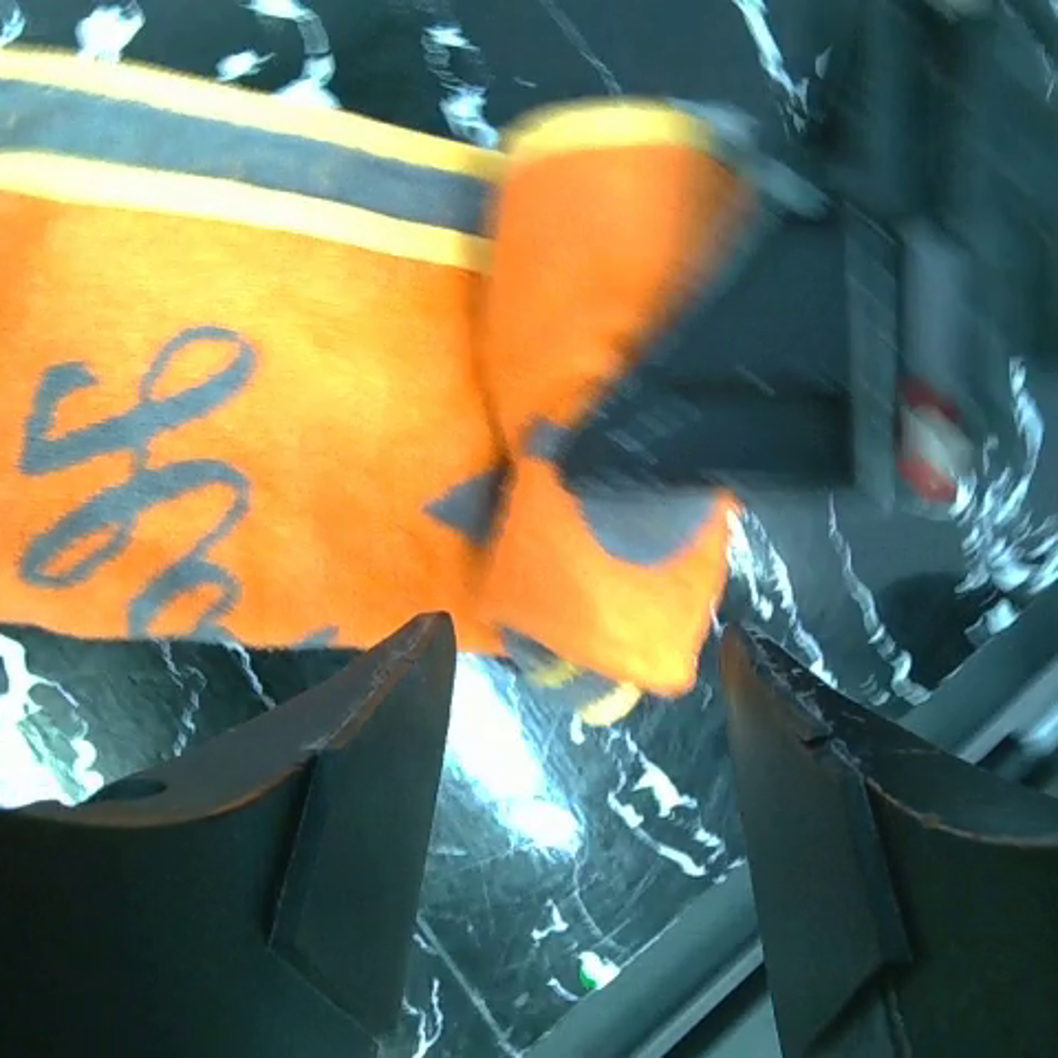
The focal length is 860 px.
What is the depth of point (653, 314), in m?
0.19
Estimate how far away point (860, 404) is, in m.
0.16
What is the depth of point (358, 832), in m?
0.09
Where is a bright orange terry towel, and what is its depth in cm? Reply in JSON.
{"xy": [245, 358], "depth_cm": 21.2}
